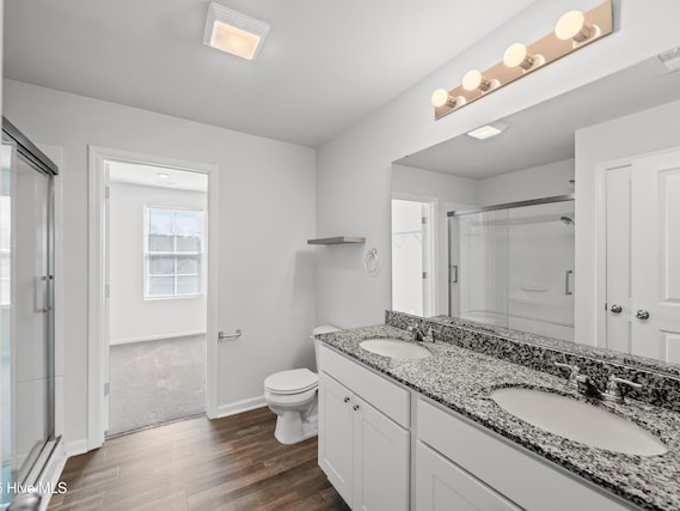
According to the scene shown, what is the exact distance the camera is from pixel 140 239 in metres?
4.55

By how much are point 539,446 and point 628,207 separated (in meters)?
0.85

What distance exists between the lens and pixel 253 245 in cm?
274

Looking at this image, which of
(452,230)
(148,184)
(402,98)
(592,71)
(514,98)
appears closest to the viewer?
(592,71)

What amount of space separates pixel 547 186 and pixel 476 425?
0.98 m

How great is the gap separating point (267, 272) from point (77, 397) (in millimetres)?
1528

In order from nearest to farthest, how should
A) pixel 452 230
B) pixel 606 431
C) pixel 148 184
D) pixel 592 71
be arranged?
pixel 606 431 → pixel 592 71 → pixel 452 230 → pixel 148 184

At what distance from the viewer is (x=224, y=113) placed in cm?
233

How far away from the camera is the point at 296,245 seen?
297cm

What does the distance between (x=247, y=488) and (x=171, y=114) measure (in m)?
2.56

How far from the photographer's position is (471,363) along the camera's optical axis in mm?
1359

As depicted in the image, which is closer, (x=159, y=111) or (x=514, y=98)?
(x=514, y=98)

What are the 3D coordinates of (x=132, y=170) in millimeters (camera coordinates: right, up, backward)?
(-2539, 1036, -3821)

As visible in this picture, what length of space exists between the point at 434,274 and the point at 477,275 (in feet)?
0.98

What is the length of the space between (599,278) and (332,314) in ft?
6.49

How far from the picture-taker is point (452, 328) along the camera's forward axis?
1.67m

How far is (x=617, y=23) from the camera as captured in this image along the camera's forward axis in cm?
108

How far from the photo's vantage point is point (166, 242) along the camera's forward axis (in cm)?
480

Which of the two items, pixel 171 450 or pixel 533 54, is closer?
pixel 533 54

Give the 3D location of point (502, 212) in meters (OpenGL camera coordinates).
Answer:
(0.76, 0.20, -1.46)

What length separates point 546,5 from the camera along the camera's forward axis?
1.27 meters

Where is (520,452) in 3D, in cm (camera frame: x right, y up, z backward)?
(47, -51, -80)

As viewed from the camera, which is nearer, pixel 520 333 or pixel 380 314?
pixel 520 333
